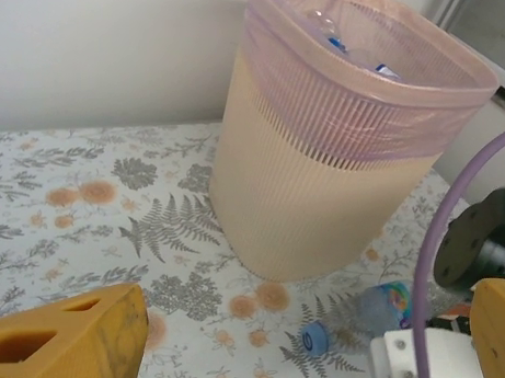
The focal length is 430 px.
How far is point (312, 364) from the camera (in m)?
0.457
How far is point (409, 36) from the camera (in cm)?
56.5
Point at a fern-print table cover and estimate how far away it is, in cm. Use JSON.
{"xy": [42, 241], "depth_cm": 46.0}
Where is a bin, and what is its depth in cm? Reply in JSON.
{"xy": [316, 196], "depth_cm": 43.5}
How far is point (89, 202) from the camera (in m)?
0.520
